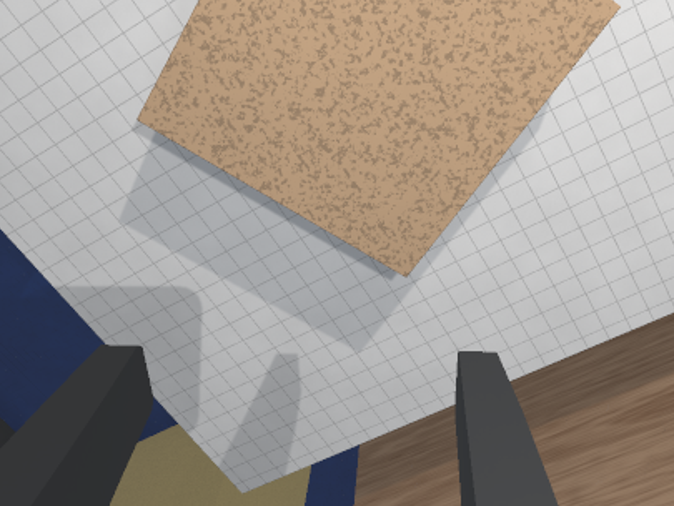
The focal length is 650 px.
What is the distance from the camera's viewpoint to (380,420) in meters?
0.590

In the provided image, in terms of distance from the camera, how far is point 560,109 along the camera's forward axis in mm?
435

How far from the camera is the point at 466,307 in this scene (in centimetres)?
52.3

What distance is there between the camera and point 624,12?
15.68 inches

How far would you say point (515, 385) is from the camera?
85.1 centimetres

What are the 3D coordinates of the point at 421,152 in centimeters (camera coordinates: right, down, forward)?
(5.3, -6.2, 39.2)

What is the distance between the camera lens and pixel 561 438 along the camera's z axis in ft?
2.430

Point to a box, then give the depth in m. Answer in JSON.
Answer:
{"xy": [370, 39], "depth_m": 0.362}

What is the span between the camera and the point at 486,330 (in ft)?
1.745

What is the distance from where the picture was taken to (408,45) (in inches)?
14.22
